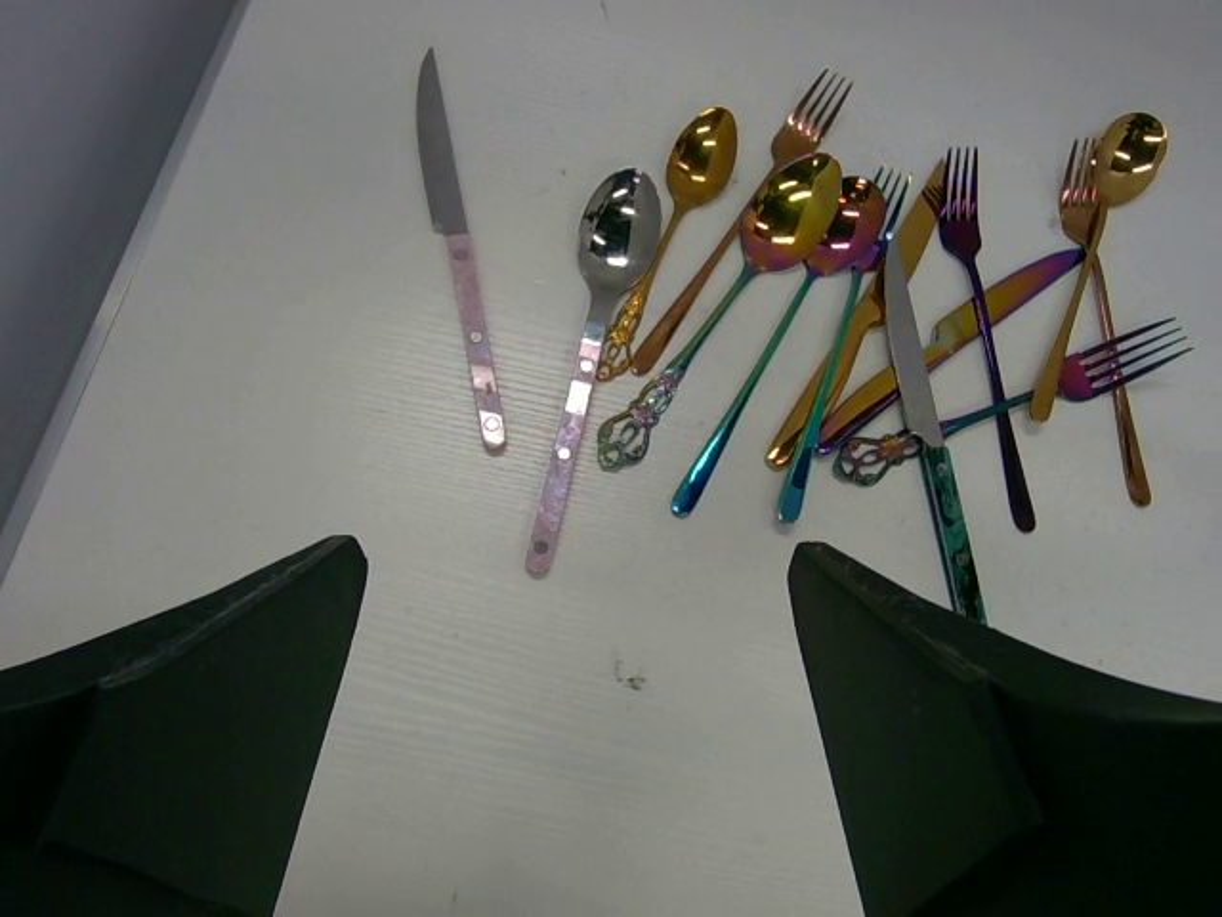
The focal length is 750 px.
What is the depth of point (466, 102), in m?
0.407
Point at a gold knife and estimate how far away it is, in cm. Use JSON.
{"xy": [919, 224], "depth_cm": 41.4}
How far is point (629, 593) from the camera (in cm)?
35.2
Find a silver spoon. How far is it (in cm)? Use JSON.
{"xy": [621, 220], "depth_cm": 37.0}
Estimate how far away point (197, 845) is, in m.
0.091
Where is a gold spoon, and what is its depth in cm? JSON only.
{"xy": [791, 211], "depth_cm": 38.1}
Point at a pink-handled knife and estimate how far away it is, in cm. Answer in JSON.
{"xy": [440, 167], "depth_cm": 39.4}
